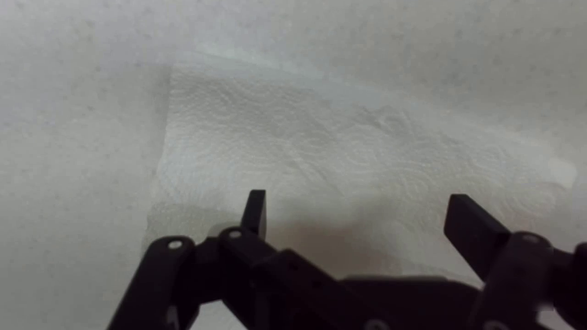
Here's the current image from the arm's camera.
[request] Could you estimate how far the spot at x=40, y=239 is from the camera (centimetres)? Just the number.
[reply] 23.8
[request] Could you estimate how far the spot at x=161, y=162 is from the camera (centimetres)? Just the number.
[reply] 20.9
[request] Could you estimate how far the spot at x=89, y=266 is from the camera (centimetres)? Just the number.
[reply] 24.6
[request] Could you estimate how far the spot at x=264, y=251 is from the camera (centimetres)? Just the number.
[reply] 10.4
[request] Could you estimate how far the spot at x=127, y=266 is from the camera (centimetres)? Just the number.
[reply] 24.4
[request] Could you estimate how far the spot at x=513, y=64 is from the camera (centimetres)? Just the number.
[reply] 17.5
